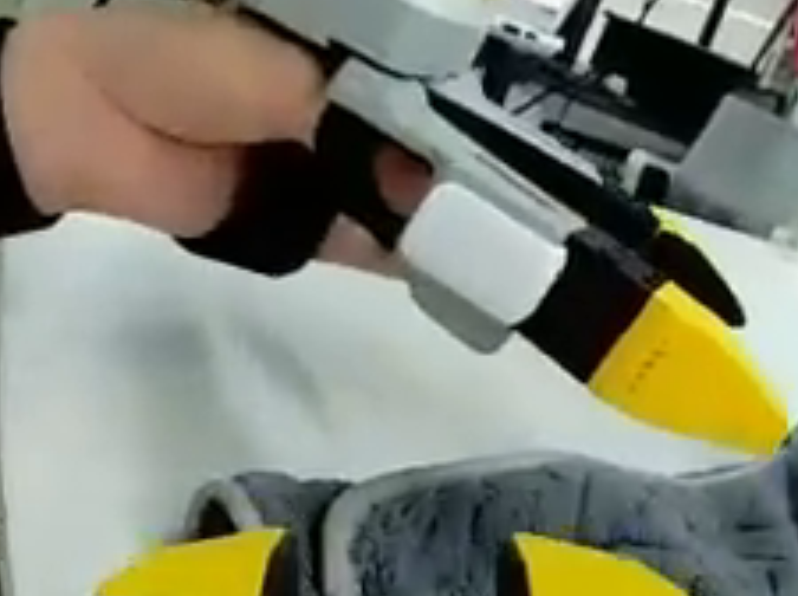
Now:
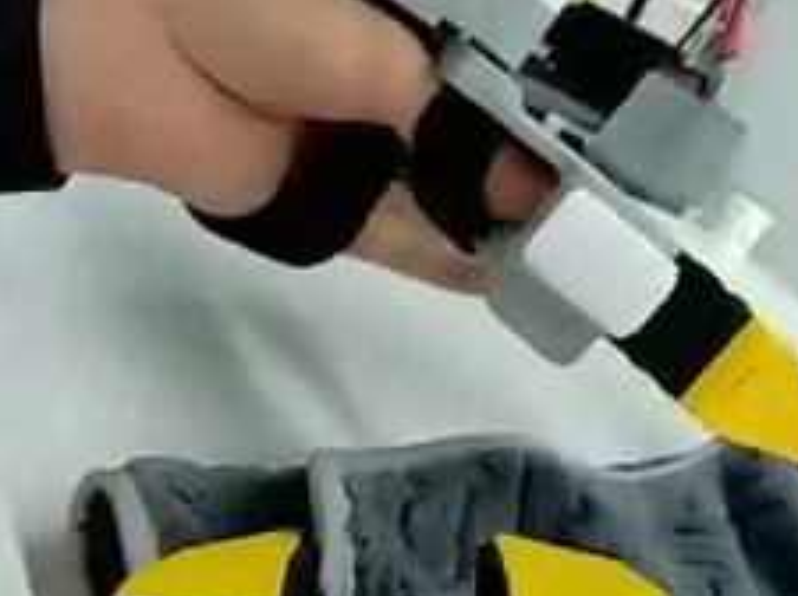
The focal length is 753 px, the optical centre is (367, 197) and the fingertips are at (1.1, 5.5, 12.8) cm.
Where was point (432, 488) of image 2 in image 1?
[501, 493]
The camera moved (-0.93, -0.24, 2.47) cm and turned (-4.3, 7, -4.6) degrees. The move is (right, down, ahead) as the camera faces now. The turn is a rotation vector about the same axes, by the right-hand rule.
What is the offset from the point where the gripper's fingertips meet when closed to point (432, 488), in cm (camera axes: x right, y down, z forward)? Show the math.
Same point in image 1: (501, 493)
Lens distortion: too large to triangulate
Depth ≈ 15.8 cm
Right of the camera ≈ 1.4 cm
Down from the camera ≈ 6.5 cm
Offset = (right, down, depth) - fingertips = (1.4, 6.5, 15.8) - (1.1, 5.5, 12.8) = (0.3, 1.0, 3.0) cm
Would closing now pinch that exact spot? no
